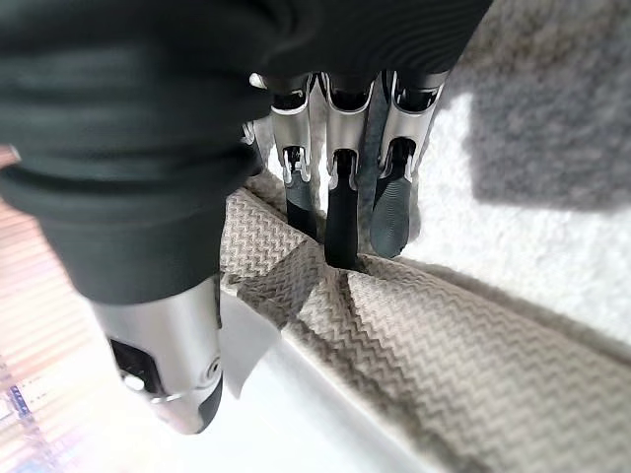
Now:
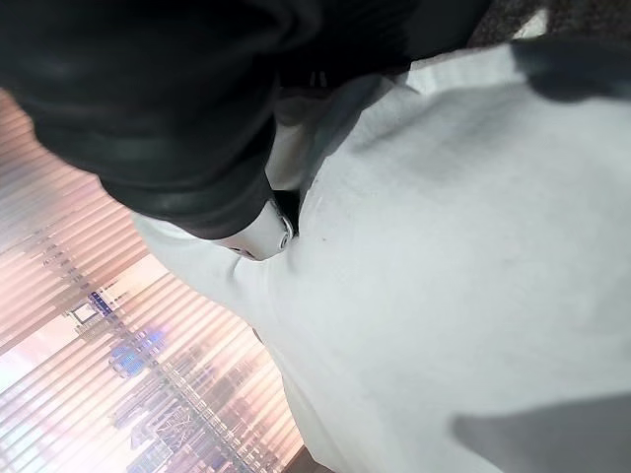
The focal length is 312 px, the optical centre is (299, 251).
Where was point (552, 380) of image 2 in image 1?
out of view
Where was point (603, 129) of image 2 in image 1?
out of view
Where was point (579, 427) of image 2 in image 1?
out of view
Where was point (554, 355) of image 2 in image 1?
out of view
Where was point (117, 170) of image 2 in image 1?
on the gripper
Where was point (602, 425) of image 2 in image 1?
out of view
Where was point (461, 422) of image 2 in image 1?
out of view
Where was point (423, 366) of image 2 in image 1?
out of view
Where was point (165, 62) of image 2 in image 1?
on the gripper
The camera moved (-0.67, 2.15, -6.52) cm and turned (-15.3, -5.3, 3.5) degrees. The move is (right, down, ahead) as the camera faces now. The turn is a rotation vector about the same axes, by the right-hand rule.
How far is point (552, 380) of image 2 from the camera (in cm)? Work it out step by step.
Same point in image 1: out of view, so can't triangulate
Estimated depth ≈ 8.0 cm
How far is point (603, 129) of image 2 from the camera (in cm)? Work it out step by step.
Same point in image 1: out of view, so can't triangulate
Estimated depth ≈ 7.1 cm
